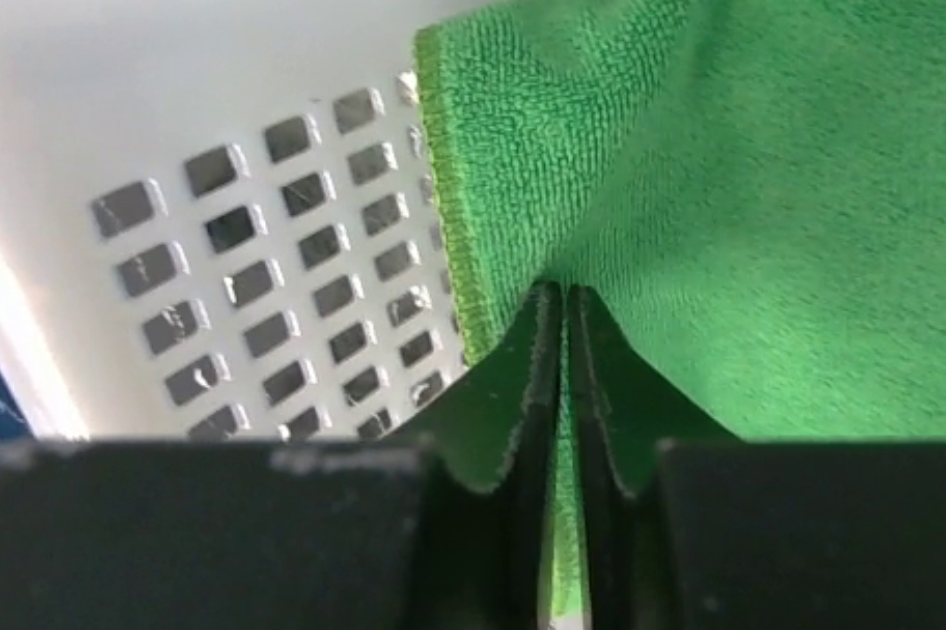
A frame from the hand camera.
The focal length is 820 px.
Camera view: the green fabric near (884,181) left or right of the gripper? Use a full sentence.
To bring the tool in line with the green fabric near (884,181), nudge it right.
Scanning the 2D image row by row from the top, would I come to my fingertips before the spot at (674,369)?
Yes.
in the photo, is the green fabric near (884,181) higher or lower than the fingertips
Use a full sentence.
The green fabric near (884,181) is higher in the photo.
